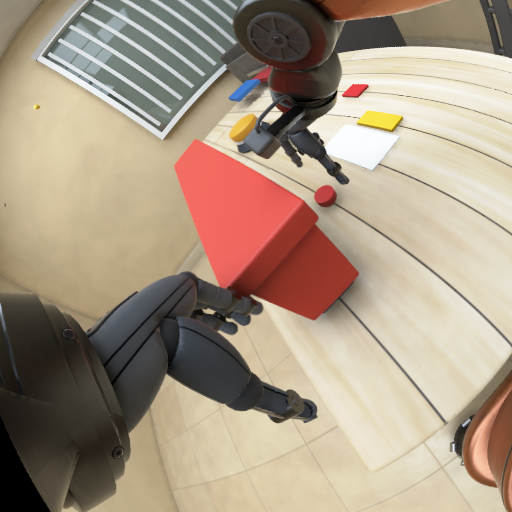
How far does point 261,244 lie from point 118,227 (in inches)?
77.83

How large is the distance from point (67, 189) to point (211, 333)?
2.04 meters

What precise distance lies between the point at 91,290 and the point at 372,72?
8.602 feet

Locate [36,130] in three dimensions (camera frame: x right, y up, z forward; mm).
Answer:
(-1673, 957, 957)

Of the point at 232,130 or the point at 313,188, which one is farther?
the point at 232,130

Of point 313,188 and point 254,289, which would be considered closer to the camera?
point 254,289

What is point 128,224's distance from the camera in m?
1.74

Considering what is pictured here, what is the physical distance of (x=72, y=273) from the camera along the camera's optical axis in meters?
1.71

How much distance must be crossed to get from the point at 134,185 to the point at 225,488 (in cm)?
227.4

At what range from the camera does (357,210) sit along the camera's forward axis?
306 millimetres

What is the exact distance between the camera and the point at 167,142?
152.3cm

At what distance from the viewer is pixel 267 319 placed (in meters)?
1.29

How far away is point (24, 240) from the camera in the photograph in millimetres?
1310

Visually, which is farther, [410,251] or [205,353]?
[410,251]

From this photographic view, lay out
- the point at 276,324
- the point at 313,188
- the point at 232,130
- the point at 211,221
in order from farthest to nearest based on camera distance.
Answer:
the point at 232,130
the point at 313,188
the point at 276,324
the point at 211,221

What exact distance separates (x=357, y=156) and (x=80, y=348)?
419 millimetres

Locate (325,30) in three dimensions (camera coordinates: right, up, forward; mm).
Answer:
(39, 126, 78)

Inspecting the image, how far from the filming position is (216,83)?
54.81 inches

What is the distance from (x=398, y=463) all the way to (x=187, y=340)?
3.498ft

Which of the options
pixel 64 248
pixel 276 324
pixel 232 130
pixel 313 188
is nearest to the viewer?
pixel 276 324

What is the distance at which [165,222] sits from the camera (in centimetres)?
188.4

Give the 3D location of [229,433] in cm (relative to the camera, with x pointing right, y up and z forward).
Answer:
(-16.0, -107.3, 107.9)

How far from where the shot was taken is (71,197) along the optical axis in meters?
1.39
